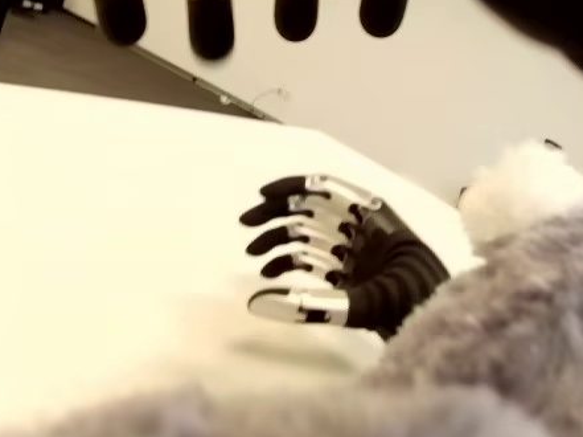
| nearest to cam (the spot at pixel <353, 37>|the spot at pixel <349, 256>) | the spot at pixel <349, 256> |
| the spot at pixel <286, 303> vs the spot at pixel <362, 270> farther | the spot at pixel <362, 270> |
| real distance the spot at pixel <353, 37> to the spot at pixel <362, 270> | 3.270 m |
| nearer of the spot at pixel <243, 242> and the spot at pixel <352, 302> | the spot at pixel <352, 302> |
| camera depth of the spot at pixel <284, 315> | 0.261 m |
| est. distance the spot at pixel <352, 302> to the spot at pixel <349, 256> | 0.059 m |
